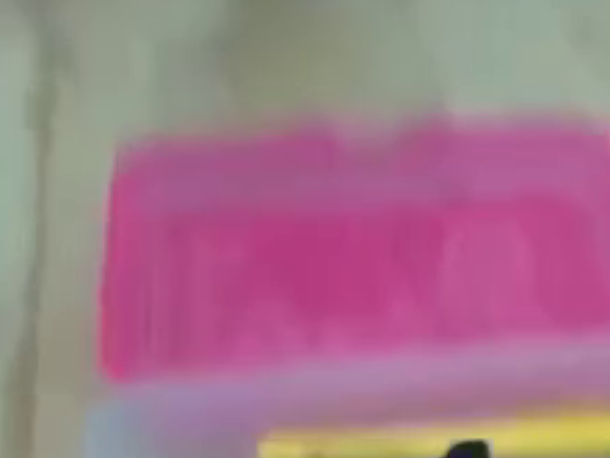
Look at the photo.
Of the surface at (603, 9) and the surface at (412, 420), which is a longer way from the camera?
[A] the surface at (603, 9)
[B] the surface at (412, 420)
A
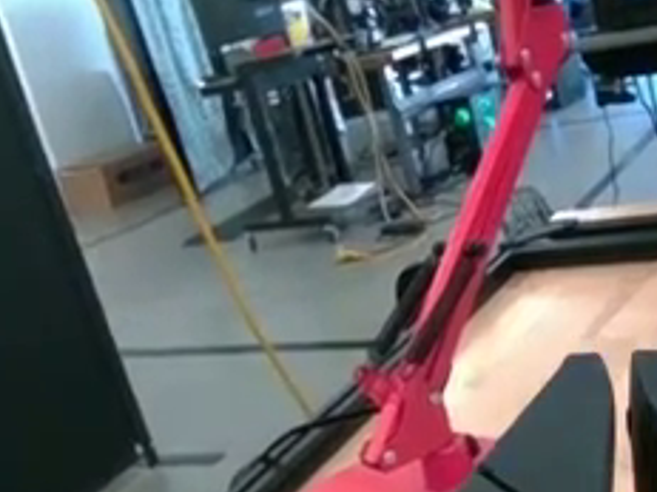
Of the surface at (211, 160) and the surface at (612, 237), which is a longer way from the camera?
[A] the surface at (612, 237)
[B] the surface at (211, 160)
B
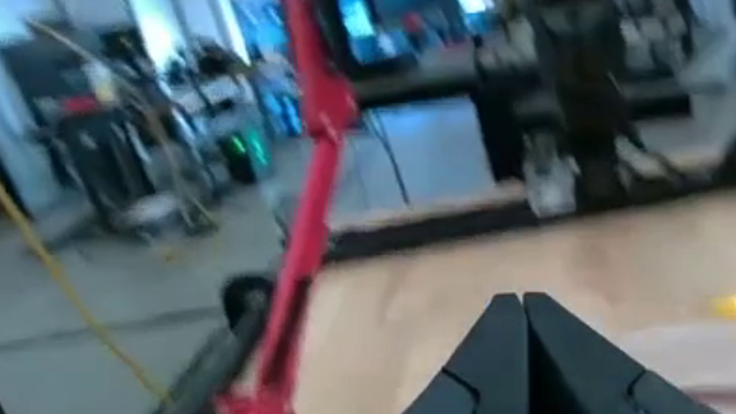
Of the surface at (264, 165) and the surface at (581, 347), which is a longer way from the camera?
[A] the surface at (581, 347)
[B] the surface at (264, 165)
B
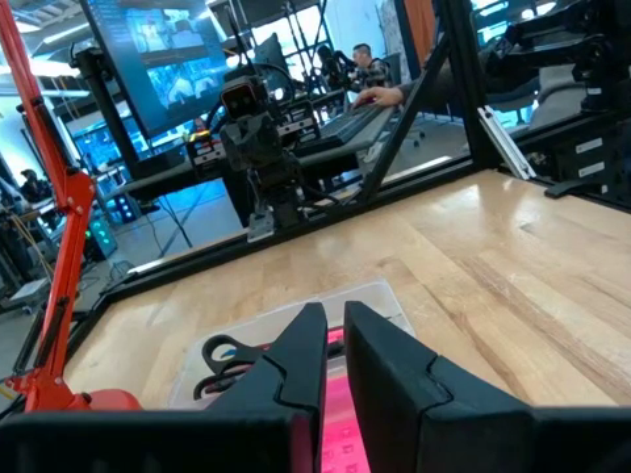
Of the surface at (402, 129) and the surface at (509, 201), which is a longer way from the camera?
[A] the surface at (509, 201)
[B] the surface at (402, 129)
B
